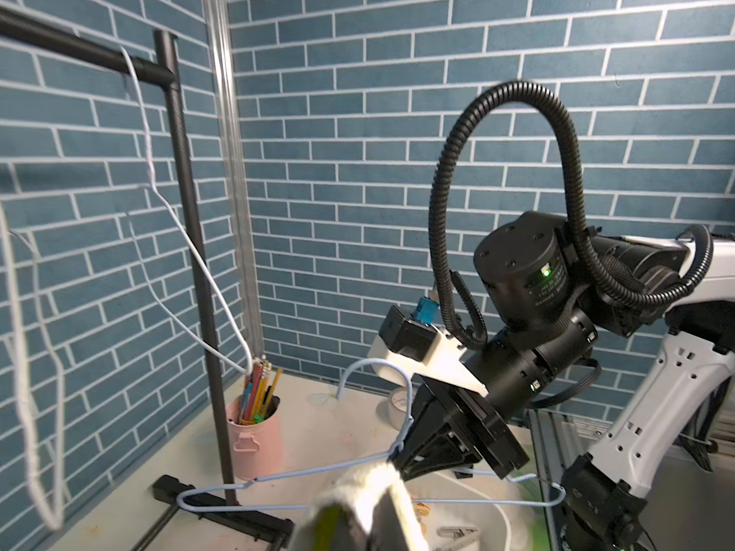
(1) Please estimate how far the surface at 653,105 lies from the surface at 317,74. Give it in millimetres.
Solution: 597 millimetres
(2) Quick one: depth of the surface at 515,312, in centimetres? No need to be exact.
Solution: 26 centimetres
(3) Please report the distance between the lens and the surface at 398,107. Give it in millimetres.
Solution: 681 millimetres
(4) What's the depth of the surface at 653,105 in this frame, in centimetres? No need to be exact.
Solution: 56 centimetres
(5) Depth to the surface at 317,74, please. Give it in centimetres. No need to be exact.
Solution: 71 centimetres
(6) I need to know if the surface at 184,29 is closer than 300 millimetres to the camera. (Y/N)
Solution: N
